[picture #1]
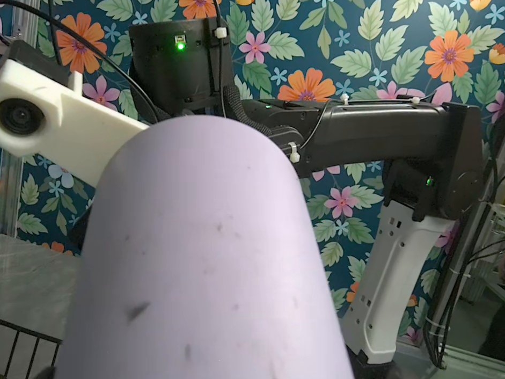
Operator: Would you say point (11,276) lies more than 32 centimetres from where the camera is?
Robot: yes
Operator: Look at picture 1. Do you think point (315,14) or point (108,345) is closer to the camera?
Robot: point (108,345)
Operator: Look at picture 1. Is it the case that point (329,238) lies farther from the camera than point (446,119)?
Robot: yes
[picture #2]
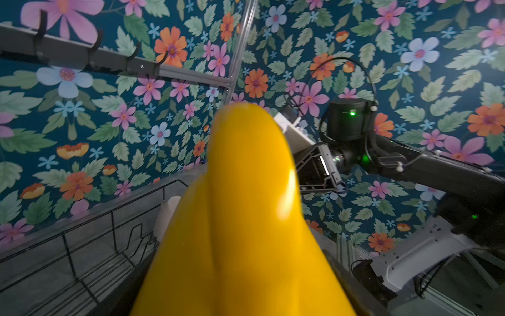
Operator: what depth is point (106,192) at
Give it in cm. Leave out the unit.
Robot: 56.1
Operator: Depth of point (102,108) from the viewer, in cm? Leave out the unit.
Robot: 45.1
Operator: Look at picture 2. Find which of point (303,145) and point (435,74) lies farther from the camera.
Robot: point (435,74)
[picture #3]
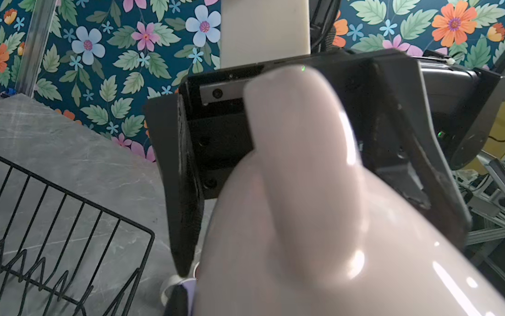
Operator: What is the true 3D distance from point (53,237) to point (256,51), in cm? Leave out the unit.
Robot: 45.0
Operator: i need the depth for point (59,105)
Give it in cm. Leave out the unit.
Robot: 76.6
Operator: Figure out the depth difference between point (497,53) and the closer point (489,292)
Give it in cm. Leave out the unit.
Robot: 68.1
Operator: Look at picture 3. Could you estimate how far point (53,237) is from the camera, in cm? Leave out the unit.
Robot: 44.6
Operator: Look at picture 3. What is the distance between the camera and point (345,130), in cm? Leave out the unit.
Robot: 6.4
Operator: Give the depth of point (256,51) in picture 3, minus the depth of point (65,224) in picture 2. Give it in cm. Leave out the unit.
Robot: -30.1
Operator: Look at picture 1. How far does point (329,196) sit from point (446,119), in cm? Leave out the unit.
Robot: 41.0
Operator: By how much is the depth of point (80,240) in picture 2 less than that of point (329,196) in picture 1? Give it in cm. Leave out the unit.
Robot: 36.0
